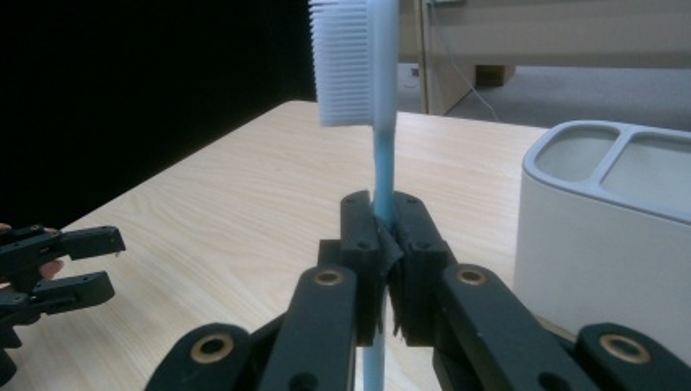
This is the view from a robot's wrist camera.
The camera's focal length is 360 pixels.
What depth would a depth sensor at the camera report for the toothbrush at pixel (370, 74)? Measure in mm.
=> 82 millimetres
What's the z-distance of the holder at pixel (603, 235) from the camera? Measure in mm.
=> 168 millimetres
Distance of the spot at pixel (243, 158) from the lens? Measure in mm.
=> 526 millimetres
